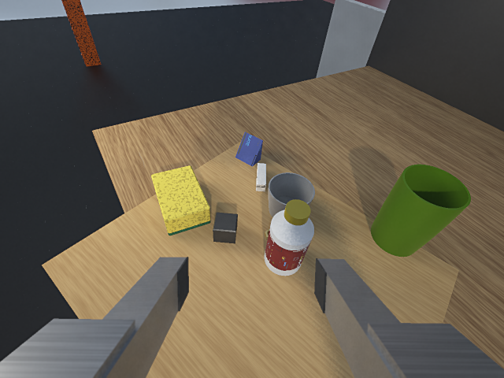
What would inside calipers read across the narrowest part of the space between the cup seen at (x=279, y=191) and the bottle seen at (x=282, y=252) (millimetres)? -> Roughly 29 mm
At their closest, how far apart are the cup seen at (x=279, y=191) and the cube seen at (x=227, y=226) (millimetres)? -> Roughly 57 mm
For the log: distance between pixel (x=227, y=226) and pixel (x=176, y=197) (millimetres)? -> Roughly 96 mm
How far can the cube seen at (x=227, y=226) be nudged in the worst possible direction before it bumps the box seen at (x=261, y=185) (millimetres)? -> Roughly 87 mm
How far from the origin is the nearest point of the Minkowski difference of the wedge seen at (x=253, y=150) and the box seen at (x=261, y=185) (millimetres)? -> Roughly 12 mm
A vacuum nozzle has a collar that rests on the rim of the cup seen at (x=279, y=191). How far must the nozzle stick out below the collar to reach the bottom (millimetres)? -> Roughly 52 mm
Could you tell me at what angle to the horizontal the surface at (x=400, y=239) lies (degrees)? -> Roughly 87 deg
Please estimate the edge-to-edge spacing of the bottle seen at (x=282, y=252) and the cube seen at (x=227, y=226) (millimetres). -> Roughly 47 mm
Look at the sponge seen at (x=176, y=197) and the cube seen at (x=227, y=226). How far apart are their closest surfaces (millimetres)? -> Roughly 10 mm
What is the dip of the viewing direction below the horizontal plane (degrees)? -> Roughly 46 deg
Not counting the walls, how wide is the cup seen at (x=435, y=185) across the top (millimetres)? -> Roughly 79 mm
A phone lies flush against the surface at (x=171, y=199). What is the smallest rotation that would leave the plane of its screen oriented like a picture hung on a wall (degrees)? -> Roughly 90 deg
